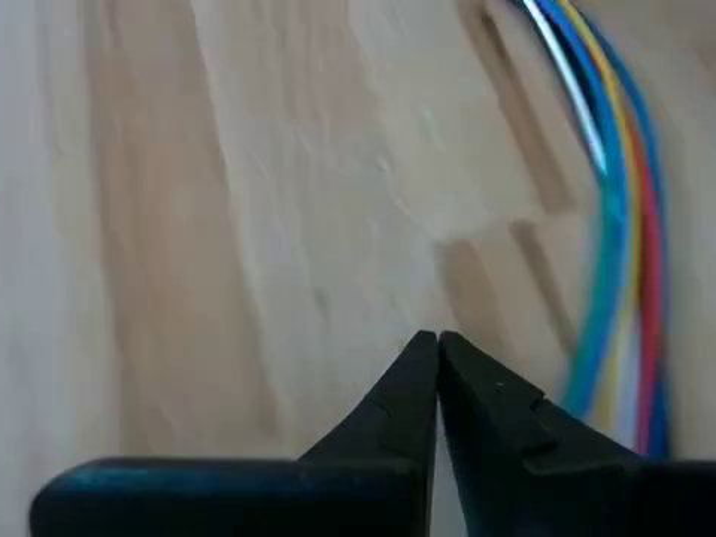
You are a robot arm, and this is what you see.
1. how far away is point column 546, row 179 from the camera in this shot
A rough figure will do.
12 cm
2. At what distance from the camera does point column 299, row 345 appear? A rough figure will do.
12 cm
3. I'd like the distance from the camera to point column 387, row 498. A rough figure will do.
3 cm
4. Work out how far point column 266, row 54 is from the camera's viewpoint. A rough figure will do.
14 cm
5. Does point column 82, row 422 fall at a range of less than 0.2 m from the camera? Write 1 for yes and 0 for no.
1
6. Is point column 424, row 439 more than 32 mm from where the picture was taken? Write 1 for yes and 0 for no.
1
